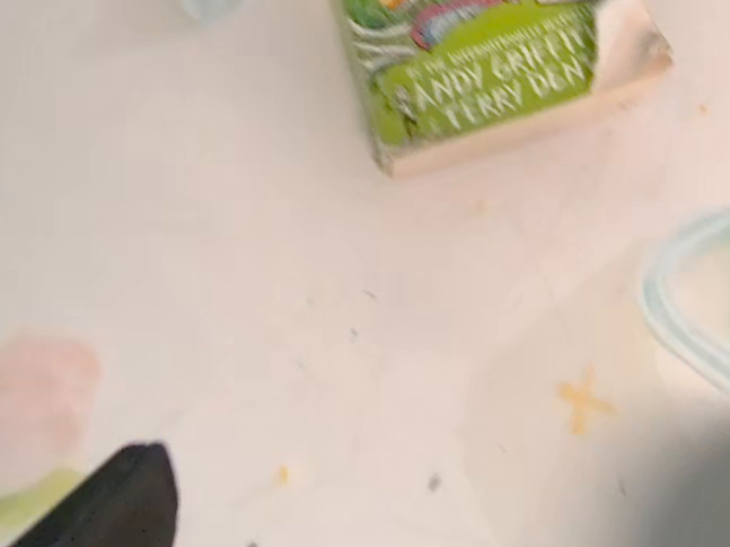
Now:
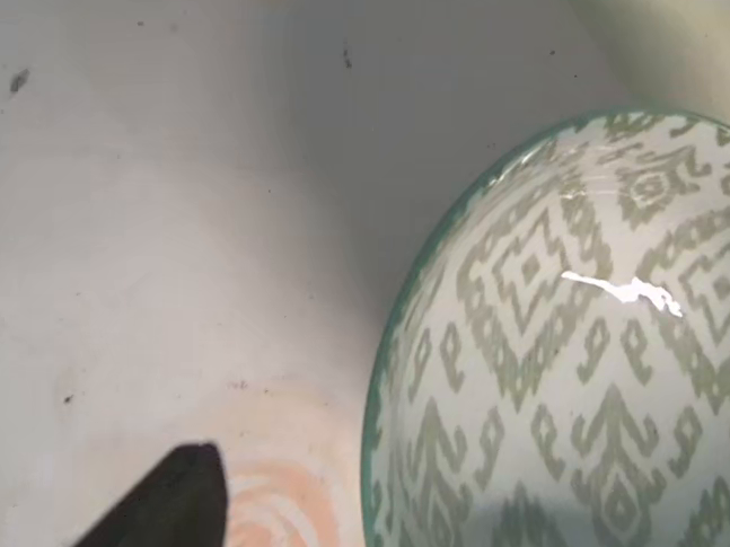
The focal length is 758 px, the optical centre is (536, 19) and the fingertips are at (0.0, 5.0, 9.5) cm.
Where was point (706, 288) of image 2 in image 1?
out of view
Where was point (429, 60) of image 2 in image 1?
[674, 492]
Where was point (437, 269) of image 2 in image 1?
out of view
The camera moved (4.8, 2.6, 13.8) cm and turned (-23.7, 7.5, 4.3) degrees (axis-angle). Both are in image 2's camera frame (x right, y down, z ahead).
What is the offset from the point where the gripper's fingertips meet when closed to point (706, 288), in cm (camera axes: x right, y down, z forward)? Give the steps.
In image 1: out of view, so can't triangulate
Depth by eye ~ 19.3 cm
Right of the camera ~ 4.4 cm
Down from the camera ~ 6.4 cm
From the fingertips = (right, down, depth) - fingertips = (4.4, 6.4, 19.3) - (0.0, 5.0, 9.5) = (4.4, 1.4, 9.8) cm
If I closed now, would that point be between the fingertips? no
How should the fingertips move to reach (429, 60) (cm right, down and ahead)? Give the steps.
In image 1: (674, 492)
Lens distortion: small
With the camera's turn undone = (674, 492) rotated by (23.7, -7.5, -4.3) degrees = (579, 119)
Parallax in x = 579 - 429 = 150 px
Pixels from centre = 579 - 536 = 43 px
Depth = (focal length * move right - pixels from centre * move ahead) / parallax = (758 * 4.8 - 43 * 13.8) / 150 = (3638.4 - 593.4) / 150 = 3045 / 150 = 20.3 cm
Right of the camera = (x - centre x) * depth / focal length = (429 - 536) * 20.3 / 758 = -2.9 cm
Down from the camera = (y - centre y) * depth / focal length = (60 - 19) * 20.3 / 758 = 1.1 cm
From the fingertips = (right, down, depth) - fingertips = (-2.9, 1.1, 20.3) - (0.0, 5.0, 9.5) = (-2.9, -3.9, 10.8) cm
If I closed now, would that point be between the fingertips? no
